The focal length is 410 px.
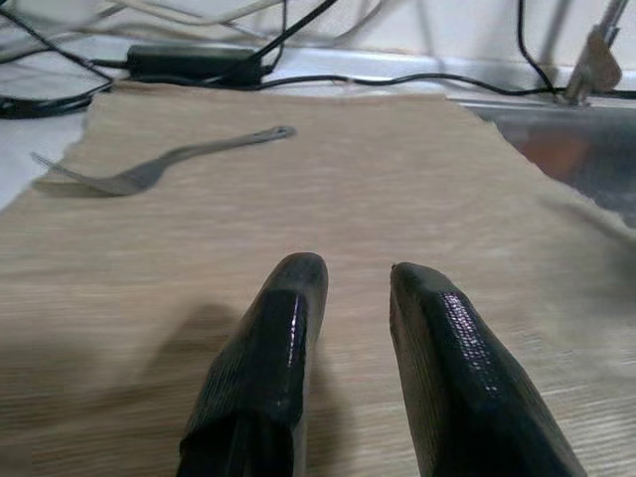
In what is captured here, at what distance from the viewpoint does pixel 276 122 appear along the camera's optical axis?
0.341 metres

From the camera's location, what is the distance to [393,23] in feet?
1.605

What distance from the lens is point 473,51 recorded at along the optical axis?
52.6cm

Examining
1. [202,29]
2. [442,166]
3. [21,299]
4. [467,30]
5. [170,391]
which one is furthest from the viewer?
[467,30]

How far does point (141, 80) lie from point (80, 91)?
54 mm

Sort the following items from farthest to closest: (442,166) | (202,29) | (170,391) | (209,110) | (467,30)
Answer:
(467,30) → (202,29) → (209,110) → (442,166) → (170,391)

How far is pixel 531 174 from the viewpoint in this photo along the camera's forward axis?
0.294 meters

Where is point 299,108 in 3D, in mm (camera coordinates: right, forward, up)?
(-22, 376, 121)

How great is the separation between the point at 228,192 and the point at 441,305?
18.3 centimetres

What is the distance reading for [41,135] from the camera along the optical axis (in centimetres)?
29.1

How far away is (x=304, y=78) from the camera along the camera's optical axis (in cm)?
45.8

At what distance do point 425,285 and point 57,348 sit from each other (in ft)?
0.408

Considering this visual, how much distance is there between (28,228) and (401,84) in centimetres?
44.0

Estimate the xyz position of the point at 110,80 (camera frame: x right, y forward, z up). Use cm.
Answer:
(-21.2, 39.9, 15.7)

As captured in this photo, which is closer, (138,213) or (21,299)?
(21,299)

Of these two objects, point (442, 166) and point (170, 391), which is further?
point (442, 166)

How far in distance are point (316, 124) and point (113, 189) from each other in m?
0.179

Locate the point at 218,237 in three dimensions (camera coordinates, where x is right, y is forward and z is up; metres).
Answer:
(-0.051, 0.197, 0.000)

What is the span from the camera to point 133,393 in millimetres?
123

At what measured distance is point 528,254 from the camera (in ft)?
0.680

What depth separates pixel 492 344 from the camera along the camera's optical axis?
0.066 m

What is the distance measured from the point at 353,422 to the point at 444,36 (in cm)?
51.7

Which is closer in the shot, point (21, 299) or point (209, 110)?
point (21, 299)
